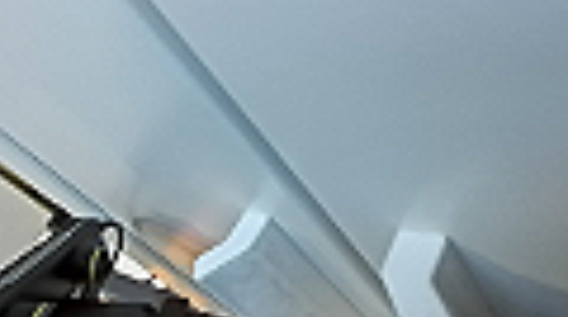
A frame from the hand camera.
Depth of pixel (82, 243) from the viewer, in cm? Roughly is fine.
24
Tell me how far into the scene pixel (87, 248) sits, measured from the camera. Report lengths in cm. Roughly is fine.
25
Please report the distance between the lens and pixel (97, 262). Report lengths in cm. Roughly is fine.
25
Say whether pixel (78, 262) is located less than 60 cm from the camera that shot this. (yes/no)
yes
